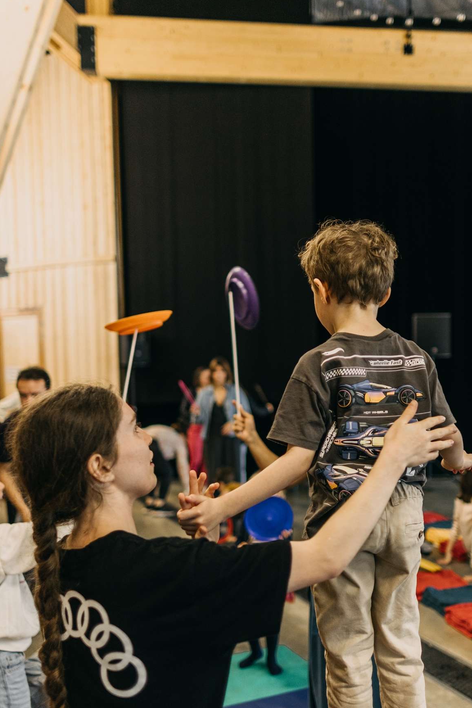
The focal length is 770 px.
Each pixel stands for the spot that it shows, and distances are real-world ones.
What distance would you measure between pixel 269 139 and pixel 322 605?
9187mm

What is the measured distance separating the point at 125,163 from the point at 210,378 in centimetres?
310

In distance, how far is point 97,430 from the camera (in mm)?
1335

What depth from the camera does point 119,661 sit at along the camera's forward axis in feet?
3.95

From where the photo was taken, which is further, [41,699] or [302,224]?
[302,224]

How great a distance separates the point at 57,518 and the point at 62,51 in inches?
350

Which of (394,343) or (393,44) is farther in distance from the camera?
(393,44)

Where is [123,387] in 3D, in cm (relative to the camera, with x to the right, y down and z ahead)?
(-144, 44, 1003)

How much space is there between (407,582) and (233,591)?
735 millimetres

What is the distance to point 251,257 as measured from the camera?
33.7ft

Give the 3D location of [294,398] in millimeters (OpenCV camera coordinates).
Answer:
(137, 103, 1783)

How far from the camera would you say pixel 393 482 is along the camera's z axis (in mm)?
1387

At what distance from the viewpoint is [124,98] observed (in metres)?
10.1

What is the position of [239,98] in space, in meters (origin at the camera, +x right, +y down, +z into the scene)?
(0.06, -3.31, 10.34)

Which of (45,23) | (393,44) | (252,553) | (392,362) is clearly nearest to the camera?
(252,553)

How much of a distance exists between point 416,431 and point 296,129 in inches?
366

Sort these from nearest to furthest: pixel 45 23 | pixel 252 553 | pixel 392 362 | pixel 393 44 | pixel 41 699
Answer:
1. pixel 252 553
2. pixel 392 362
3. pixel 41 699
4. pixel 45 23
5. pixel 393 44

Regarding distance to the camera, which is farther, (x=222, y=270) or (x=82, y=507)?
(x=222, y=270)

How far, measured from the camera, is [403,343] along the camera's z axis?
1.89 metres

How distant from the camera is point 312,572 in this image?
126 centimetres

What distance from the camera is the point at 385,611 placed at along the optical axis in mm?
1768

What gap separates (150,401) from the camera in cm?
1024

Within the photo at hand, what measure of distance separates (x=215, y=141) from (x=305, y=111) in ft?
4.03
